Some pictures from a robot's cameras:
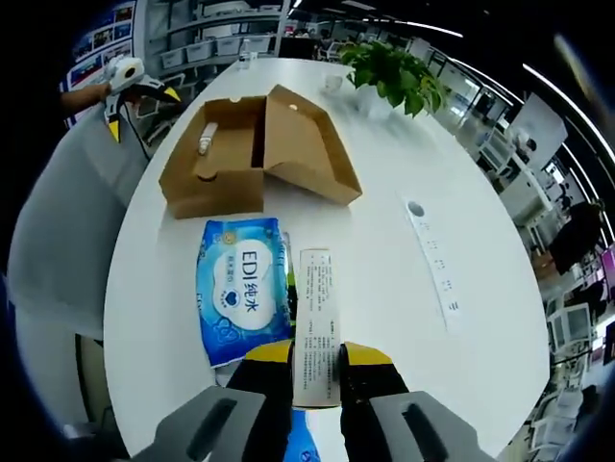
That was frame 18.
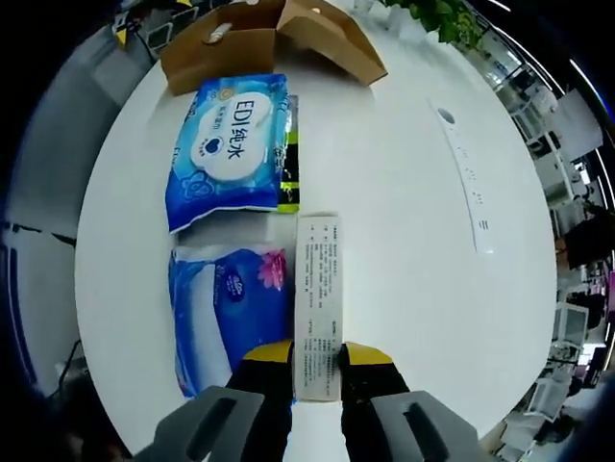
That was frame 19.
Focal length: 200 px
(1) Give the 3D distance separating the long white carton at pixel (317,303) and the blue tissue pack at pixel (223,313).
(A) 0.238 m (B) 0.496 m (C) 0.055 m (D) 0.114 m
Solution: (C) 0.055 m
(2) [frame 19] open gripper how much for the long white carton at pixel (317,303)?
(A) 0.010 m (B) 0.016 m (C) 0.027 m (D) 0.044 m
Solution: (C) 0.027 m
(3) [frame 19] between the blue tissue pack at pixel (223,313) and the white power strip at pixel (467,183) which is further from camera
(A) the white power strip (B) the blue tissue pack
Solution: (A) the white power strip
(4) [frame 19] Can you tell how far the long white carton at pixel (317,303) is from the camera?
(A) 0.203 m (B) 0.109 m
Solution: (B) 0.109 m
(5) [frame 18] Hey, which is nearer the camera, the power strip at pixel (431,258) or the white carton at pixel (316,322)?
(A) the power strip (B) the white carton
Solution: (B) the white carton
